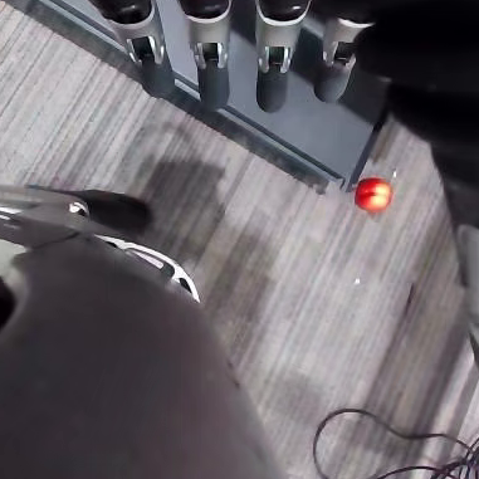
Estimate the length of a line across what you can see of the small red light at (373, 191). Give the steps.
Physical size ≈ 5.7 cm
Edges: (368, 210), (378, 179)
Size in pixels = √((378 - 368)² + (210 - 179)²) = 33 px
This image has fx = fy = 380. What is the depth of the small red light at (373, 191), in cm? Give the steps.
Distance from the camera = focal length · physical size / size in pixels = 380 · 5.7 / 33 = 65.6 cm
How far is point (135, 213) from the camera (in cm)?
58.3
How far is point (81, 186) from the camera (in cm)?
55.8
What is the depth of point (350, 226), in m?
0.702
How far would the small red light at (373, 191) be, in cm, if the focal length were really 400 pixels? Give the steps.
Distance from the camera = focal length · physical size / size in pixels = 400 · 5.7 / 33 = 69.1 cm
